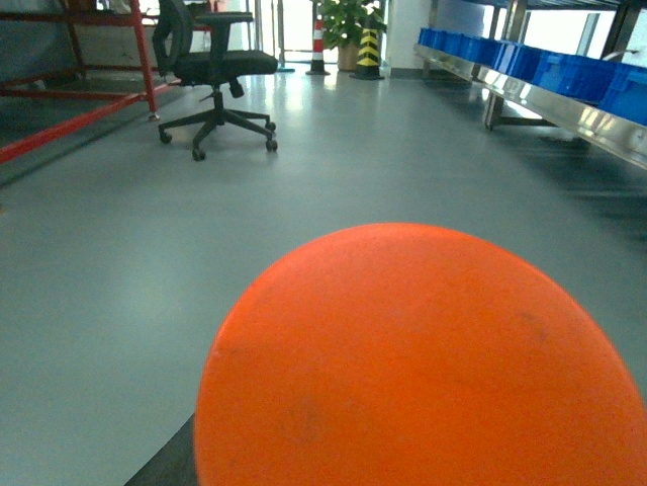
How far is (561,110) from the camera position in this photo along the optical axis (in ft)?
5.188

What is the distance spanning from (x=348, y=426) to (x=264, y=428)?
16 millimetres

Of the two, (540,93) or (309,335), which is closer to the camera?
(309,335)

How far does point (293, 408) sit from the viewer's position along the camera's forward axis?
0.075 meters

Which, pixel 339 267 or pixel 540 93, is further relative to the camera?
pixel 540 93

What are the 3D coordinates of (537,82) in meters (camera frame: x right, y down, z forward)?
(0.908, -0.747, 1.796)

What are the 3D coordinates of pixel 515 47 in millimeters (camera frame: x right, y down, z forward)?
(916, -1024, 2032)

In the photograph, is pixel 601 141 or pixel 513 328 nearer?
pixel 513 328

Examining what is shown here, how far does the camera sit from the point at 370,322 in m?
0.084

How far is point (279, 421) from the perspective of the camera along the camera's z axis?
7.5 centimetres

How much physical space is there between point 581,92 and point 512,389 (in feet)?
6.195

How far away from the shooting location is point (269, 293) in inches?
3.56

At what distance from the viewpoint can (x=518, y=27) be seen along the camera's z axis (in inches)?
90.90

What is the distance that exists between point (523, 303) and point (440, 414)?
32 millimetres

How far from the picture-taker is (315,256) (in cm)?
9.8

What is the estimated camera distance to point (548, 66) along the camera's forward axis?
172.0cm
